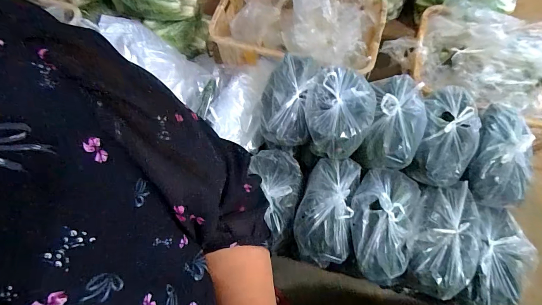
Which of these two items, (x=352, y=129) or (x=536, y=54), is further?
(x=536, y=54)

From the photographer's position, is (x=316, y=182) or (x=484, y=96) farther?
(x=484, y=96)

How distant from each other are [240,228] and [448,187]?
2.896 ft

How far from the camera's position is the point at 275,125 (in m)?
0.992

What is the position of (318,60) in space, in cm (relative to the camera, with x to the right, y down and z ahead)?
(18.1, -35.4, 118.5)

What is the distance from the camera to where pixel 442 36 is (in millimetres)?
1266

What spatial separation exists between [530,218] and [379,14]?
107.8cm

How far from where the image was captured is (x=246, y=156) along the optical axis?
343mm

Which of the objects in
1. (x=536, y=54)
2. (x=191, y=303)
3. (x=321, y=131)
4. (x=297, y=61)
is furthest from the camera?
(x=536, y=54)

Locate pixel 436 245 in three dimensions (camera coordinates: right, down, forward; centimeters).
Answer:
(47.4, 26.7, 88.4)

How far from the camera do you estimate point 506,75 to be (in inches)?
46.67

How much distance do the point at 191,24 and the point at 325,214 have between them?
101.5 centimetres

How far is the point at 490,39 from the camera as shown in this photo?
3.877 ft

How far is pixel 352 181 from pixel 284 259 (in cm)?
52.9

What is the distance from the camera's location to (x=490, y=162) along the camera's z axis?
93.8 cm

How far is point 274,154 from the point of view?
3.463ft

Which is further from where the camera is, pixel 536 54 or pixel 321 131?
pixel 536 54

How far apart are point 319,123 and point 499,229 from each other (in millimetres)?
642

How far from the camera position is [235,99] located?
4.011ft

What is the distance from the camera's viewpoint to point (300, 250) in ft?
3.129

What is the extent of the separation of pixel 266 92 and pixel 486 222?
811mm

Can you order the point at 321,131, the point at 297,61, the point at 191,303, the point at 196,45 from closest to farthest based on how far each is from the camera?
the point at 191,303 → the point at 321,131 → the point at 297,61 → the point at 196,45

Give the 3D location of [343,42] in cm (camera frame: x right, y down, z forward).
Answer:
(27.7, -42.0, 117.4)
